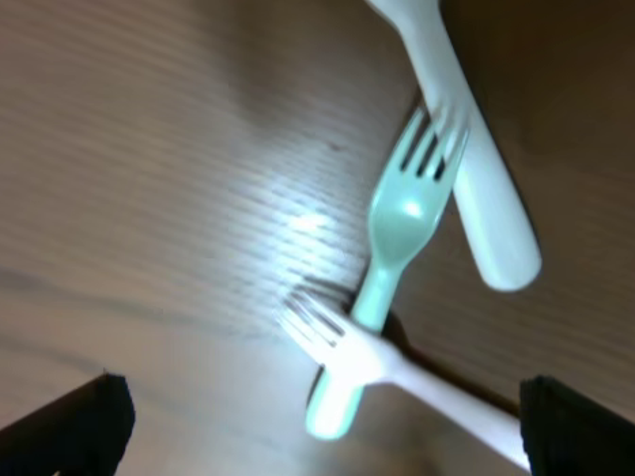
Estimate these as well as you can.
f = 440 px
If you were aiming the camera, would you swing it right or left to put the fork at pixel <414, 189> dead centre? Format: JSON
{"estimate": "right"}
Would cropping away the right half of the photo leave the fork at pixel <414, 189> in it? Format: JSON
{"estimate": "no"}
